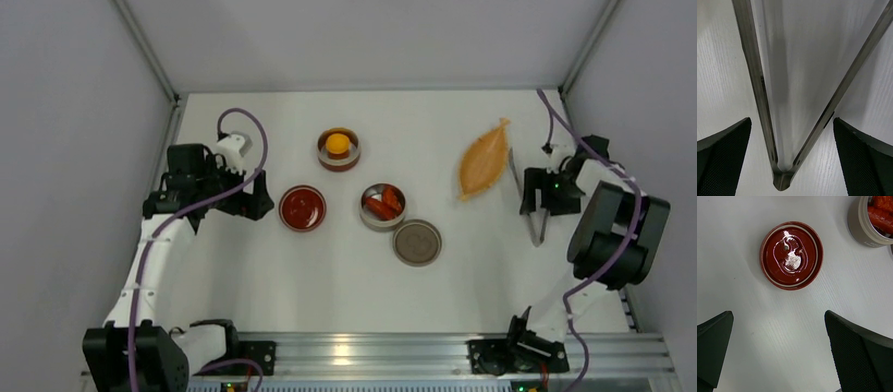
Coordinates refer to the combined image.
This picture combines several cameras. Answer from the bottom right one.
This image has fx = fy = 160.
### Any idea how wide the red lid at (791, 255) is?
approximately 114 mm

